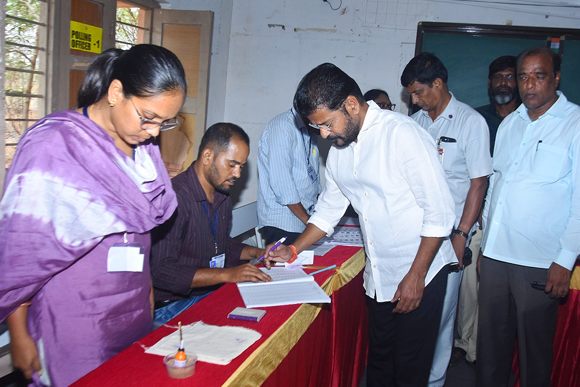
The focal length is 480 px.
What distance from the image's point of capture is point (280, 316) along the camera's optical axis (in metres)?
1.69

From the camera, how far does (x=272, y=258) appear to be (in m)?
2.28

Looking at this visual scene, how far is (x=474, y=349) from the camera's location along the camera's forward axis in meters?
3.33

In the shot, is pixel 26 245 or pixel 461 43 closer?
pixel 26 245

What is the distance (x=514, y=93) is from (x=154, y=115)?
9.30 feet

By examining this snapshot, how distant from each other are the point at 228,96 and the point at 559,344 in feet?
12.5

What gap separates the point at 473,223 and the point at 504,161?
1.41 ft

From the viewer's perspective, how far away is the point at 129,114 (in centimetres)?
138

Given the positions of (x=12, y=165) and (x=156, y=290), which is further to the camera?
(x=156, y=290)

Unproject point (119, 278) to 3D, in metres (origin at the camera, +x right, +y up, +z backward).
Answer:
(-0.51, -0.25, -1.44)

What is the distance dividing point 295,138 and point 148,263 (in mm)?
1608

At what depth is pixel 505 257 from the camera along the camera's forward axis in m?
2.37

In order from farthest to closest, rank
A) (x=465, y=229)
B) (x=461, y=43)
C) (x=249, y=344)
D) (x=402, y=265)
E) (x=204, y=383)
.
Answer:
(x=461, y=43) → (x=465, y=229) → (x=402, y=265) → (x=249, y=344) → (x=204, y=383)

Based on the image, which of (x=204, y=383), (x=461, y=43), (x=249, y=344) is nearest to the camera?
(x=204, y=383)

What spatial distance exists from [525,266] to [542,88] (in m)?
0.87

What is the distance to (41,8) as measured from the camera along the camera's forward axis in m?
3.23

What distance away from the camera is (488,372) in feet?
8.14

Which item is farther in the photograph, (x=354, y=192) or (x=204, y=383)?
(x=354, y=192)

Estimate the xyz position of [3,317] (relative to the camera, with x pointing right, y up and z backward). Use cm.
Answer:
(-78, -34, -133)

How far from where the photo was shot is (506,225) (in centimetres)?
237

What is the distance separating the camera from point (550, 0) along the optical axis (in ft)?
14.0

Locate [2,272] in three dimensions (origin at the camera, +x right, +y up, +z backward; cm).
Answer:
(-74, -20, -126)

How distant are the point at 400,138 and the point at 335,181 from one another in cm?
45
